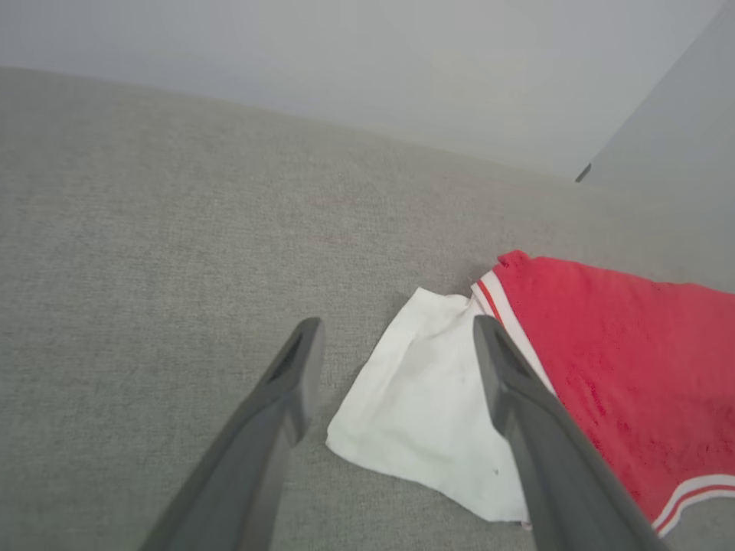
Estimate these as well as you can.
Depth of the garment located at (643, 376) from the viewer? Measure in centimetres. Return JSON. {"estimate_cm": 23.3}
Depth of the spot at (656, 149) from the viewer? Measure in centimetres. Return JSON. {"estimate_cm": 73.4}
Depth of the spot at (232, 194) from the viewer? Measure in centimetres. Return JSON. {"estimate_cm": 26.8}
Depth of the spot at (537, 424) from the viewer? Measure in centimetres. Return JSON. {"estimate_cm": 6.7}
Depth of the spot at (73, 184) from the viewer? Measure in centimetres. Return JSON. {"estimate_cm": 24.5}
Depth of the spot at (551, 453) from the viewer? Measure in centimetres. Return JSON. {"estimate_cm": 6.2}
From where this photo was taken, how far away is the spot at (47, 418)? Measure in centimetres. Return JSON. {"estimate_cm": 17.0}
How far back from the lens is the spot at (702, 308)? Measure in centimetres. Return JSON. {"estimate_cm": 26.9}
